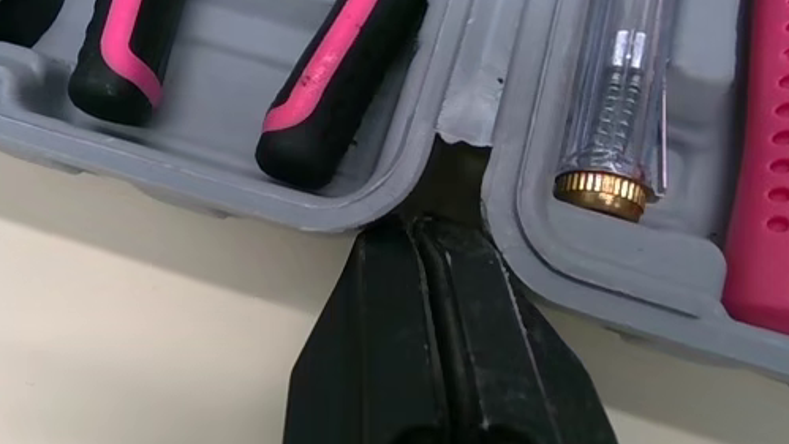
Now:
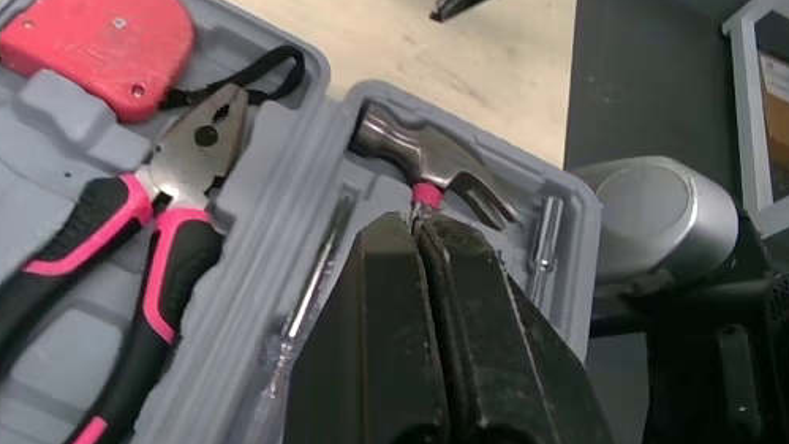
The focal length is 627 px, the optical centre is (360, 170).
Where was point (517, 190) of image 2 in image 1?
out of view
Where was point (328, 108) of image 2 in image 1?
out of view
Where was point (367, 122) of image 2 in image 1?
out of view
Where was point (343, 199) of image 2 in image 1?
out of view
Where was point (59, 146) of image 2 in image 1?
out of view
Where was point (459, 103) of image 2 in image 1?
out of view
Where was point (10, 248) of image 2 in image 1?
out of view
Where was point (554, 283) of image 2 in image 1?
out of view
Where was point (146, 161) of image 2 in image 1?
out of view
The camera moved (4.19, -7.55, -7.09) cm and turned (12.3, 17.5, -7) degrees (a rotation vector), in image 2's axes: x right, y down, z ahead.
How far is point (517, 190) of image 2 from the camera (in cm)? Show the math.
Same point in image 1: out of view, so can't triangulate
Depth ~ 26.6 cm
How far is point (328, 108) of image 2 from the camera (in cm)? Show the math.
Same point in image 1: out of view, so can't triangulate
Depth ~ 24.1 cm
